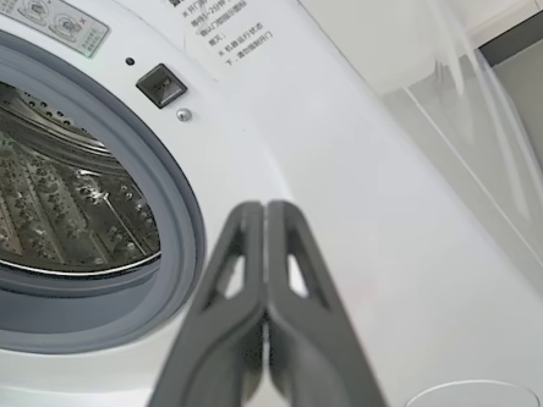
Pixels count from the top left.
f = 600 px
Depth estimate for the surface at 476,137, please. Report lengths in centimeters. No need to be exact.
Looks like 50 cm.

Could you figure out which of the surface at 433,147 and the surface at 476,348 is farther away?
I think the surface at 476,348.

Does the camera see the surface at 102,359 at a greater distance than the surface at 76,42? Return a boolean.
true

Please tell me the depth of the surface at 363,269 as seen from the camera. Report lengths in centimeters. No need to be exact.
About 41 cm from the camera.

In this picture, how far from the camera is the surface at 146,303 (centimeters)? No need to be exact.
49 cm.

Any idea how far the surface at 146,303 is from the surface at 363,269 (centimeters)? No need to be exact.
I get 19 cm.

